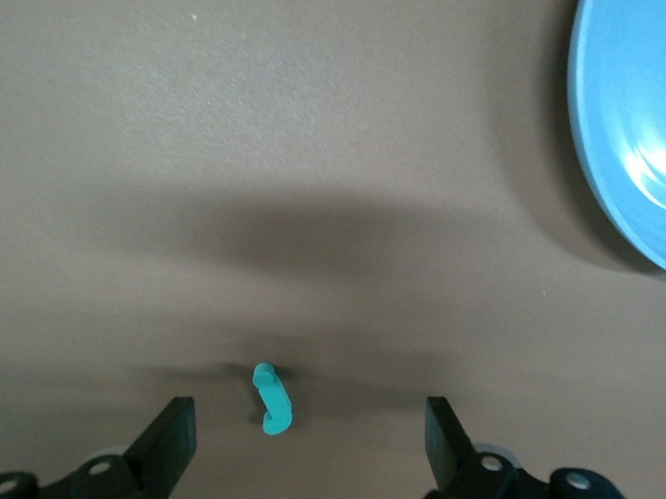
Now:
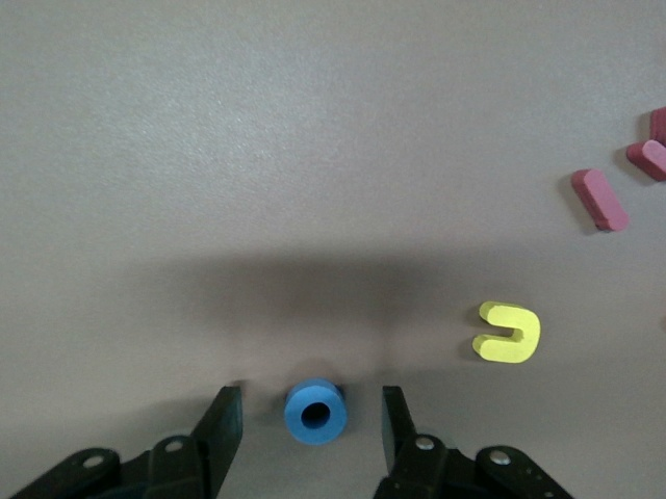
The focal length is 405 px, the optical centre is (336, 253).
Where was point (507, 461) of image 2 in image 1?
on the gripper
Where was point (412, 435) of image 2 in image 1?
on the gripper
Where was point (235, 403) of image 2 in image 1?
on the gripper
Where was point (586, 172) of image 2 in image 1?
out of view
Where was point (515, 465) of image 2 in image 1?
on the gripper
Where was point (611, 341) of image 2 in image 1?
out of view
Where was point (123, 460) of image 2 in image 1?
on the gripper
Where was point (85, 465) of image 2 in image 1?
on the gripper
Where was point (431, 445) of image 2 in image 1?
on the gripper
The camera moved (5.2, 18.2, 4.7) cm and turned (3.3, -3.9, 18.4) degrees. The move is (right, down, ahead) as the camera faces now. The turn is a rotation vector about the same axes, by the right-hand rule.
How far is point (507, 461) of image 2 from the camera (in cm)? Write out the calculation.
Same point in image 1: it moves with the camera, so can't triangulate
Estimated depth: about 10.3 cm
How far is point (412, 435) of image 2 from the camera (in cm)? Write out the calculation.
Same point in image 1: it moves with the camera, so can't triangulate
Estimated depth: about 12.0 cm
